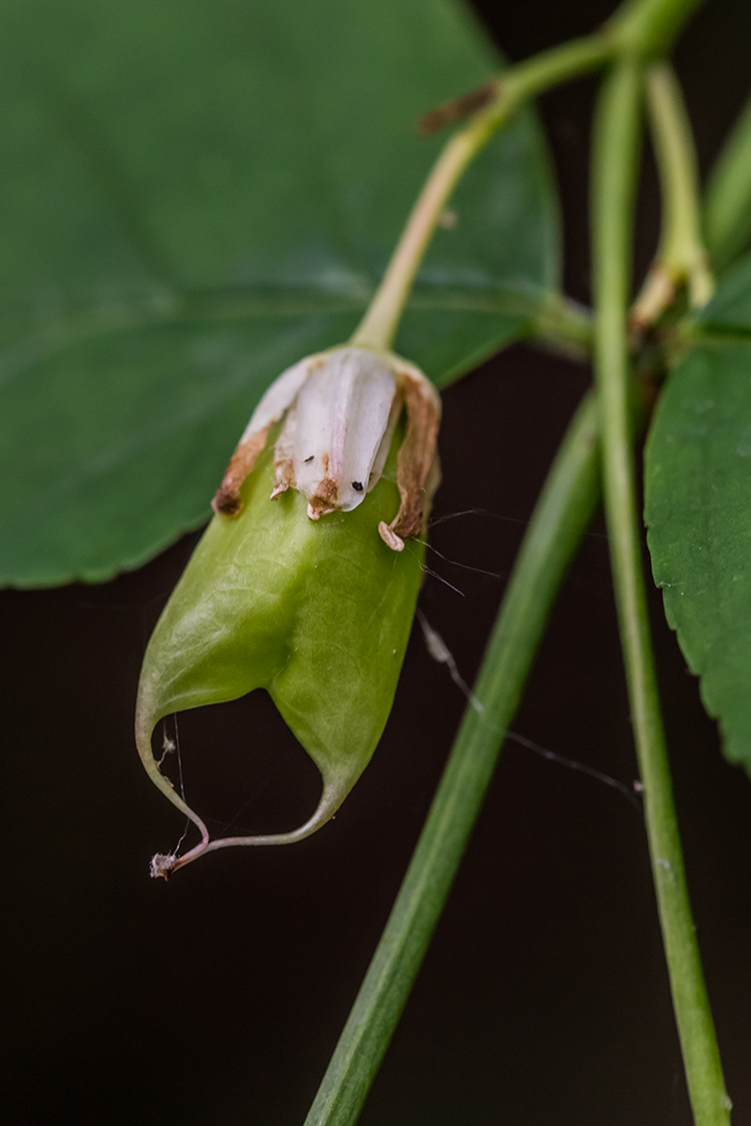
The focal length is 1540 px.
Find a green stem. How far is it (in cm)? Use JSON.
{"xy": [457, 165], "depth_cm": 9.1}
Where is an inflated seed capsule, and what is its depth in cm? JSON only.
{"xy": [303, 572], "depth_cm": 7.0}
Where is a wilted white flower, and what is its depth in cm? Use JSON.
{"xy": [343, 435], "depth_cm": 7.5}
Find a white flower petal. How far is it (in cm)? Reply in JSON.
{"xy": [341, 427], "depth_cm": 7.5}
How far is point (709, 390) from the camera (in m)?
0.089
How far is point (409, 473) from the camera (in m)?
0.075
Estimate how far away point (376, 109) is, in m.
0.123
